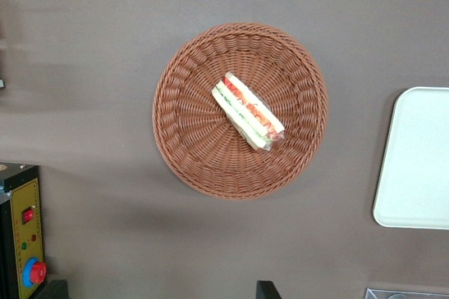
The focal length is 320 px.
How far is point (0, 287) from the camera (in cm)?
56.4
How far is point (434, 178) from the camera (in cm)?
60.1
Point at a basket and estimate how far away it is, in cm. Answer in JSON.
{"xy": [199, 144], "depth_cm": 59.5}
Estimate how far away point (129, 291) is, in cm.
70.3
